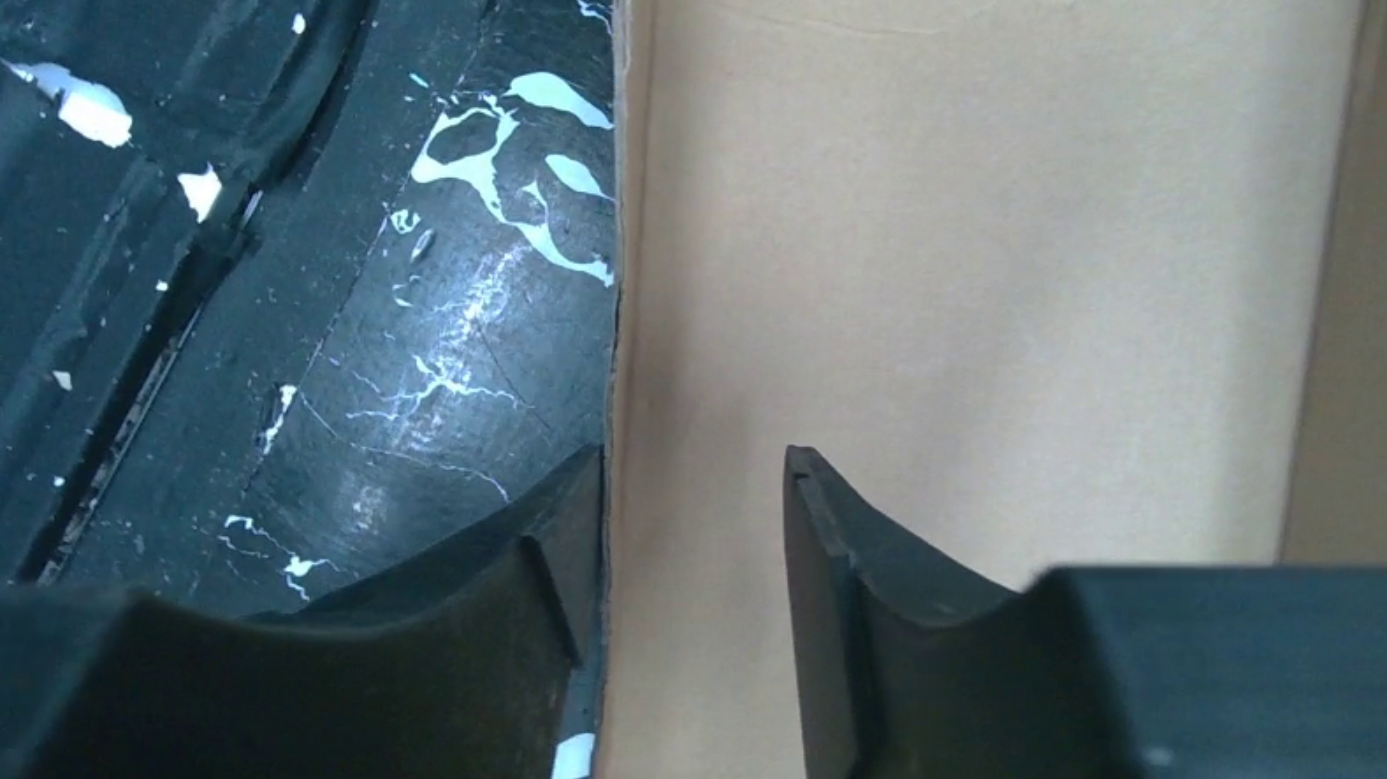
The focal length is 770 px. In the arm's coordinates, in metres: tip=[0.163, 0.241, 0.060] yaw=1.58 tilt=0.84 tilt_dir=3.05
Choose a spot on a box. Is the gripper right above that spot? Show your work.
Box: at (1050, 187)
Going straight down, the gripper lands at: (679, 434)
Gap right in the image ~ 0.097 m
Gap up in the image ~ 0.064 m
Image right, in the arm's axes = (cos(yaw), sin(yaw)) = (cos(1.58), sin(1.58)) = (-0.009, 1.000)
Image up, in the arm's axes = (-sin(yaw), cos(yaw)) = (-1.000, -0.009)
Move = gap right * image right + gap up * image up = 0.097 * (-0.009, 1.000) + 0.064 * (-1.000, -0.009) = (-0.065, 0.096) m
Target = tip + move = (0.163, 0.241) + (-0.065, 0.096) = (0.098, 0.337) m
Length of the move = sqrt((-0.065)**2 + 0.096**2) = 0.116 m
Lined up (within 0.02 m)? 0.116 >= 0.02, so no
